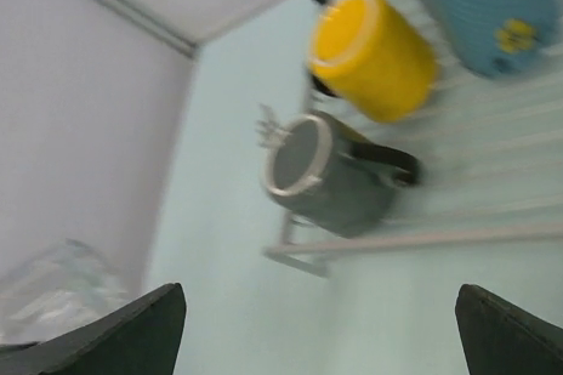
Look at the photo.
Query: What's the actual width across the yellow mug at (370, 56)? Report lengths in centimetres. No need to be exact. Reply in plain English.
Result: 8 cm
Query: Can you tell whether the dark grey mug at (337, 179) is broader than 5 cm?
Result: Yes.
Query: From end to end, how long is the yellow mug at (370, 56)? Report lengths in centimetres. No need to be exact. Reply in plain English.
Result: Best guess, 11 cm.
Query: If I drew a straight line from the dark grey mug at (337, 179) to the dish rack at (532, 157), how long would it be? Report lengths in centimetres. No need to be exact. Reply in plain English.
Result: ~16 cm
